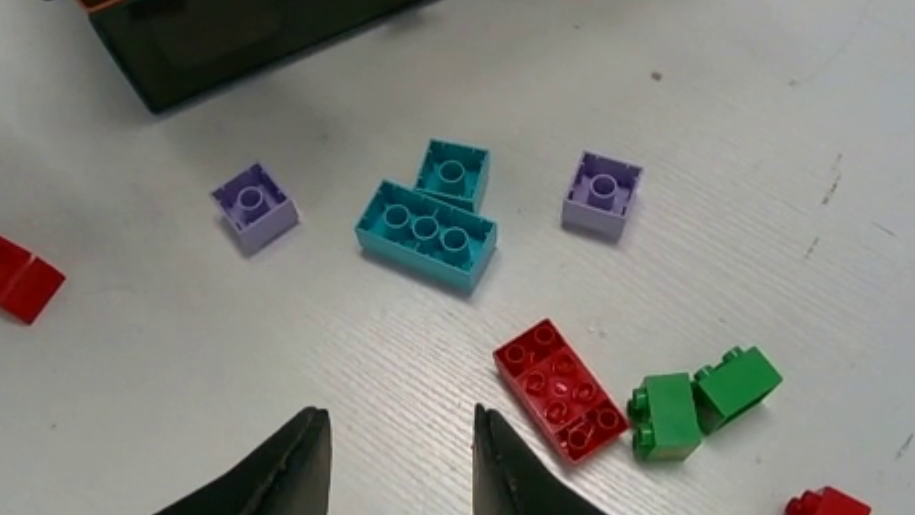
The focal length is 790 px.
If the next step is grabbing the small green brick at (741, 379), which way, right or left in the camera image, should the gripper head?
Answer: right
Using screen coordinates where y increases downward, is the dy needed to move a cursor from the red lego at (567, 403) to the small lavender cube brick at (261, 213) positive or negative?
Answer: negative
From which side of the photo should a sideways-moving cover start so that the small green brick at (741, 379) stays visible longer than the red lego at (567, 403), right or left?
Answer: left
Consider two statements: the small lavender cube brick at (261, 213) is to the right of the red lego at (567, 403), and the small lavender cube brick at (261, 213) is to the left of the red lego at (567, 403). Which statement holds, the second claim or the first claim?
Answer: the second claim
If someone wants the gripper to back off from the small lavender cube brick at (261, 213), which way, left or right, should they move it in the camera's view?
Answer: right
